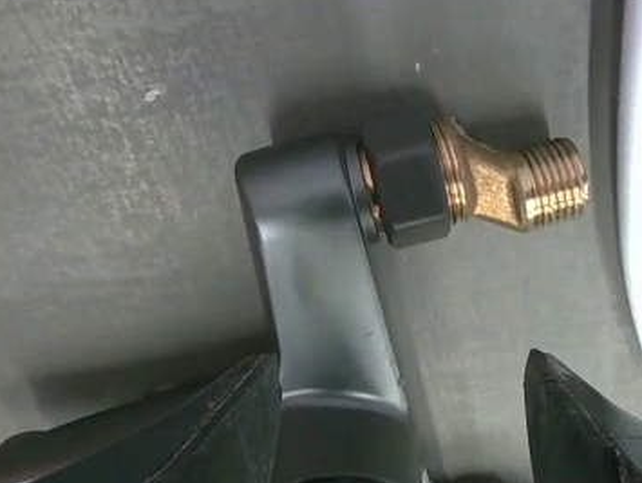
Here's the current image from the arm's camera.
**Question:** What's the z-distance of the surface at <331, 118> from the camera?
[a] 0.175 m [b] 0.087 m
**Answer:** [a]

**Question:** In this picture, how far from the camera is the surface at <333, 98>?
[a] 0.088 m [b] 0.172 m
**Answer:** [b]

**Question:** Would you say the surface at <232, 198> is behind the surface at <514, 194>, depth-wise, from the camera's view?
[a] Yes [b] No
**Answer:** [a]

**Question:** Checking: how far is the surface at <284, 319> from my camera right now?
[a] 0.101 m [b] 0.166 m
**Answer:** [b]

